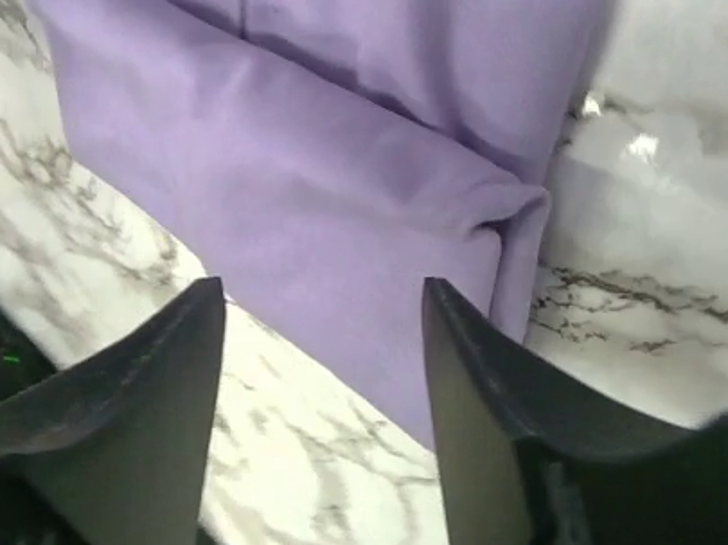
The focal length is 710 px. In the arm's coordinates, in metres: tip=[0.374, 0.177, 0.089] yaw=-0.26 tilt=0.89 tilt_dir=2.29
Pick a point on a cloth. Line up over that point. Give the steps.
Cloth: at (319, 45)
Going straight down, the gripper lands at: (441, 232)
Error right in the picture ≈ -0.073 m
Error up in the picture ≈ 0.031 m
Picture right, in the arm's axes = (cos(yaw), sin(yaw)) = (cos(-0.26), sin(-0.26)) = (0.966, -0.257)
Picture up, in the arm's axes = (-sin(yaw), cos(yaw)) = (0.257, 0.966)
Move = error right · picture right + error up · picture up = -0.073 · (0.966, -0.257) + 0.031 · (0.257, 0.966) = (-0.063, 0.049) m
New position = tip + move = (0.374, 0.177) + (-0.063, 0.049) = (0.311, 0.226) m
Distance to move = √((-0.063)² + 0.049²) = 0.080 m
Already lined up (within 0.02 m)? 0.080 ≥ 0.02, so no
